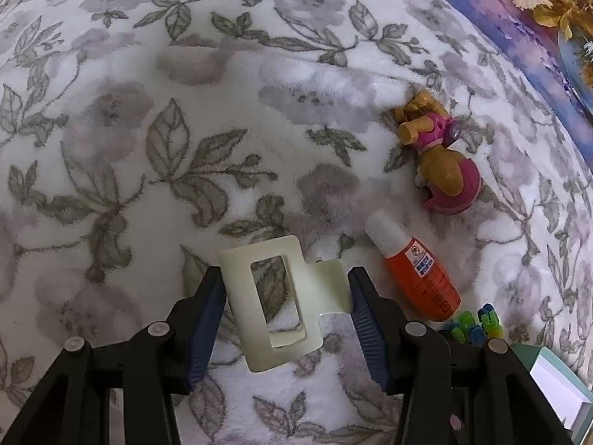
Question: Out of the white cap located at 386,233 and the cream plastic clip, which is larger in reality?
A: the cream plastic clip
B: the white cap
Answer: A

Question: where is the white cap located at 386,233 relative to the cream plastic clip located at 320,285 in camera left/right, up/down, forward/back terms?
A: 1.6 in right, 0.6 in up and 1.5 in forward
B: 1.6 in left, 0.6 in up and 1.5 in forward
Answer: A

